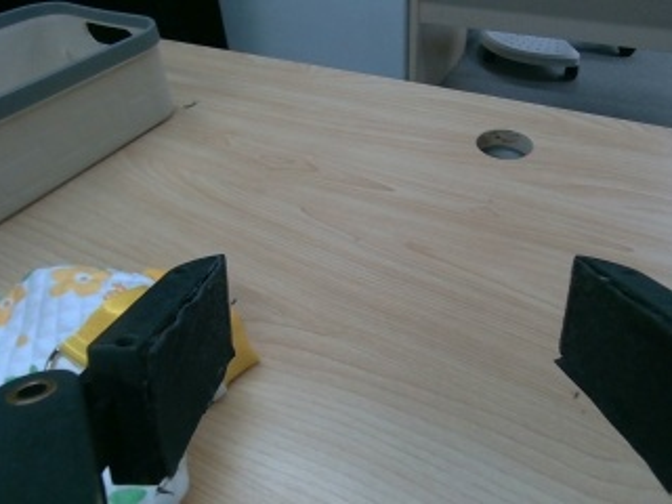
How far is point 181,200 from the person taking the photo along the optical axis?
0.38 m

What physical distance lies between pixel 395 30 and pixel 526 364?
1.33 metres

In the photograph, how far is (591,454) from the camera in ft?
0.69

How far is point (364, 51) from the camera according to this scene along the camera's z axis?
57.01 inches

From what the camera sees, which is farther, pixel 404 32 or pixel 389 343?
pixel 404 32

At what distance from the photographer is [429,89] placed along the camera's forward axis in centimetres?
48.7

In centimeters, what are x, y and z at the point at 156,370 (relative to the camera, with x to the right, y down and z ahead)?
(-2.6, 1.7, 6.6)

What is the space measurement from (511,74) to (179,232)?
1.67 metres

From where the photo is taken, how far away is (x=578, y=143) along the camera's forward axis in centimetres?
39.2

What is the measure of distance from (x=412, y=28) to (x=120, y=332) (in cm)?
146.4

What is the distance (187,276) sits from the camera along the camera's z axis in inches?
3.39

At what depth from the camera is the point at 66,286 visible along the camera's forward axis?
0.779 feet

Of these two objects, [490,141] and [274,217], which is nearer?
[274,217]

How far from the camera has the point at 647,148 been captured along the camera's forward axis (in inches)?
14.95

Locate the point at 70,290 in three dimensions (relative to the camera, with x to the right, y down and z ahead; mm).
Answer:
(-134, 20, 236)

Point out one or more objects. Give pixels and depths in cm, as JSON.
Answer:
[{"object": "cloth", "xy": [7, 324], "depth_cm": 23.5}]

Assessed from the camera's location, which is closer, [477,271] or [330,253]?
[477,271]

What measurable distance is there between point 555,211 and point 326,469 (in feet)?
0.80
